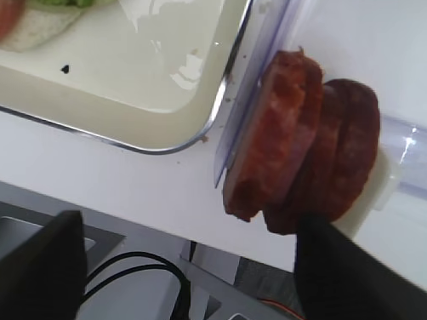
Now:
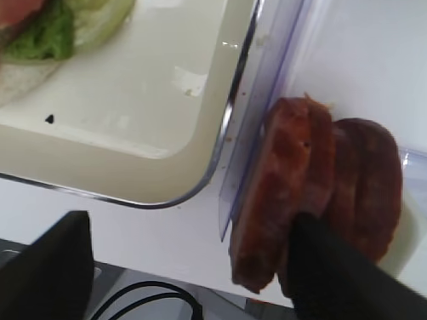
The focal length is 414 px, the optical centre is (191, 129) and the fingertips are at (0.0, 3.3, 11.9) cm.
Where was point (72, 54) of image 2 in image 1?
[93, 3]
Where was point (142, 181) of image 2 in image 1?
[146, 131]
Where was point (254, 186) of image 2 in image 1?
[255, 122]
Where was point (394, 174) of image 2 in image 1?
[373, 122]
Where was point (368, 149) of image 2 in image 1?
[352, 101]
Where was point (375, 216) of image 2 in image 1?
[354, 157]
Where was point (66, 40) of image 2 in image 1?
out of view
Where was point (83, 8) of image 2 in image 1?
out of view
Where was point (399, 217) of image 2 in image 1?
[374, 160]
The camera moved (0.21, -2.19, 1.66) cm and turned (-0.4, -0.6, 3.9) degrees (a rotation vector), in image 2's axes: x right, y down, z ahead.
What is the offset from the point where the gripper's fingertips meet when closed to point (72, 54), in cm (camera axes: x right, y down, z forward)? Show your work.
In image 1: (93, 3)
Lens distortion: small
Corrected for the turn = (93, 3) rotated by (0.4, 0.6, -3.9) degrees = (89, 7)
Shift in y = 7 − 54 = -47 px
Pixels from centre = 7 − 129 = -122 px
Depth = (focal length × move down − pixels from centre × move ahead) ÷ shift = (414 × (-2.19) − (-122) × 1.66) ÷ (-47) = (-906.66 − (-202.52)) ÷ (-47) = -704.14 ÷ (-47) = 15.0 cm
Right of the camera = (x − centre x) × depth ÷ focal length = (72 − 191) × 15.0 ÷ 414 = -4.3 cm
Down from the camera = (y − centre y) × depth ÷ focal length = (54 − 129) × 15.0 ÷ 414 = -2.7 cm
From the fingertips = (right, down, depth) − fingertips = (-4.3, -2.7, 15.0) − (0.0, 3.3, 11.9) = (-4.3, -6.0, 3.1) cm
Between the fingers? no
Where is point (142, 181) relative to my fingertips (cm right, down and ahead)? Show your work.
In image 1: (146, 131)
Lens distortion: small
Corrected for the turn = (146, 131) rotated by (0.4, 0.6, -3.9) degrees = (151, 131)
Shift in y = 131 − 181 = -50 px
Pixels from centre = 131 − 129 = 2 px
Depth = (focal length × move down − pixels from centre × move ahead) ÷ shift = (414 × (-2.19) − 2 × 1.66) ÷ (-50) = (-906.66 − 3.32) ÷ (-50) = -909.98 ÷ (-50) = 18.2 cm
Right of the camera = (x − centre x) × depth ÷ focal length = (142 − 191) × 18.2 ÷ 414 = -2.2 cm
Down from the camera = (y − centre y) × depth ÷ focal length = (181 − 129) × 18.2 ÷ 414 = 2.3 cm
From the fingertips = (right, down, depth) − fingertips = (-2.2, 2.3, 18.2) − (0.0, 3.3, 11.9) = (-2.2, -1.0, 6.3) cm
Between the fingers? no
